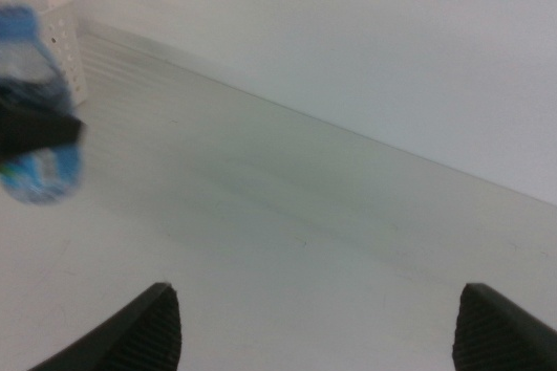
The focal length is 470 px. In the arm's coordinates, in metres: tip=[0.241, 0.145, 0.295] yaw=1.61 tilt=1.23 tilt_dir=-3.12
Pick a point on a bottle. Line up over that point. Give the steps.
Bottle: pixel (40, 187)
Where the gripper would land: below the picture
Gap right in the picture ~ -0.201 m
Gap up in the picture ~ 0.215 m
Picture right, in the arm's axes = (cos(yaw), sin(yaw)) = (cos(1.61), sin(1.61)) = (-0.039, 0.999)
Picture up, in the arm's axes = (-sin(yaw), cos(yaw)) = (-0.999, -0.039)
Move = gap right * picture right + gap up * picture up = -0.201 * (-0.039, 0.999) + 0.215 * (-0.999, -0.039) = (-0.207, -0.209) m
Target = tip + move = (0.241, 0.145) + (-0.207, -0.209) = (0.034, -0.064) m
Distance to move = sqrt((-0.207)**2 + (-0.209)**2) = 0.294 m
Already lined up (within 0.02 m)? 0.294 >= 0.02, so no
